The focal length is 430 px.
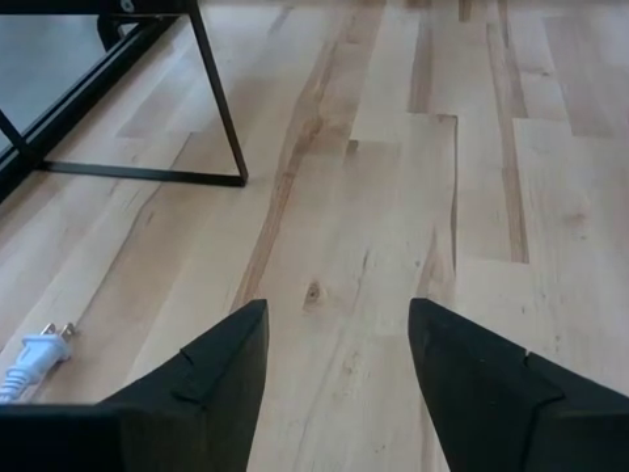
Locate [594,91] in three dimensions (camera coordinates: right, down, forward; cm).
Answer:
(24.4, -12.6, 37.5)

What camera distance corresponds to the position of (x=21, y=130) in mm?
389

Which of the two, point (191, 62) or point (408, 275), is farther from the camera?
point (191, 62)

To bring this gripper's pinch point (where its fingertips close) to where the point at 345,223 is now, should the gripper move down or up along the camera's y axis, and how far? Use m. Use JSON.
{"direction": "up", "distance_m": 0.029}

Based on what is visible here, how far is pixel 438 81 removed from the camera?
15.97 inches

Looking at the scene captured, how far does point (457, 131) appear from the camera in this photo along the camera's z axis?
0.354m

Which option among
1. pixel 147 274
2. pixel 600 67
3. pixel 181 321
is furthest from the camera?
pixel 600 67

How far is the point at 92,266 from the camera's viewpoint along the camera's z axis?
0.289 meters

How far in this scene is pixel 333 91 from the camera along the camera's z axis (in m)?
0.409

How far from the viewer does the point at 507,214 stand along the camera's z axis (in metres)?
0.291

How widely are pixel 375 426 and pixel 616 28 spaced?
1.567 ft

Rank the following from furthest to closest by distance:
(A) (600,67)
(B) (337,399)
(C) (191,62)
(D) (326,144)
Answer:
(C) (191,62) > (A) (600,67) > (D) (326,144) > (B) (337,399)

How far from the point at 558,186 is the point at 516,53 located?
7.64 inches

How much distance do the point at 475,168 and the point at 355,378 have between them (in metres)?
0.189

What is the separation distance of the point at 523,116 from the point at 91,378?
0.374 metres

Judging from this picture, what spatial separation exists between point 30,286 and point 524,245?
0.329 meters

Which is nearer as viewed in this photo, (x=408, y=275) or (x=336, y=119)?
(x=408, y=275)

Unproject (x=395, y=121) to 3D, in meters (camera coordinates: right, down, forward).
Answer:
(0.070, -0.099, 0.371)

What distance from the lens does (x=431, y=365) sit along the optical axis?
0.303ft

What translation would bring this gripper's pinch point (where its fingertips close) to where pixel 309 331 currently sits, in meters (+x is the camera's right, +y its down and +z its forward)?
(-0.010, 0.035, 0.135)

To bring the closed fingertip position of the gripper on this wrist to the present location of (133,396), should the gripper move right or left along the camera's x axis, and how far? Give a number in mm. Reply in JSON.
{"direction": "left", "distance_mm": 32}

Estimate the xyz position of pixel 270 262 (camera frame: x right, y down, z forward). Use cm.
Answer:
(-2.9, 1.8, 28.0)

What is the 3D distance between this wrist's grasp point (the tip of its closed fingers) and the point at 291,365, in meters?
0.133

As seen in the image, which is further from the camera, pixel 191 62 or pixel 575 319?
pixel 191 62

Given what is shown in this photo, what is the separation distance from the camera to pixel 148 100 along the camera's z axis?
430mm

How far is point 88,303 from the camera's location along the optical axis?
0.269 metres

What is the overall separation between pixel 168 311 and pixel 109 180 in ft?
0.500
